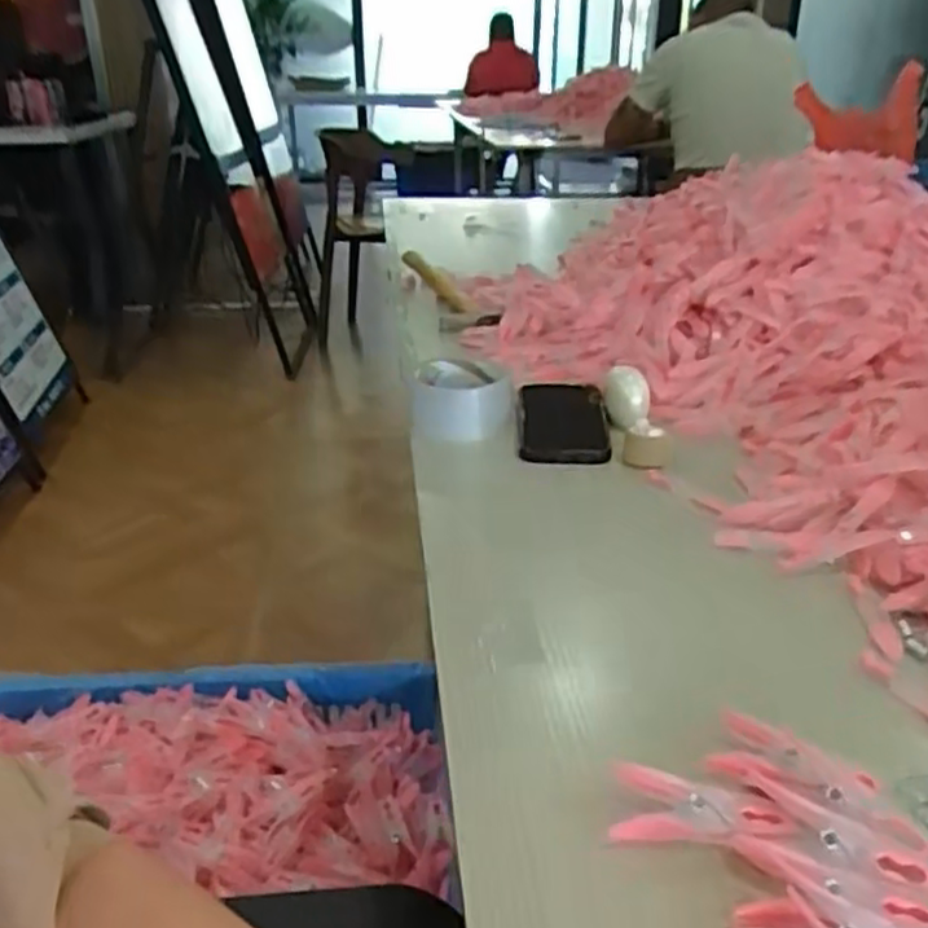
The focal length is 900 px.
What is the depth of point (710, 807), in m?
0.39
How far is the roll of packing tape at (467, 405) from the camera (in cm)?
76.2
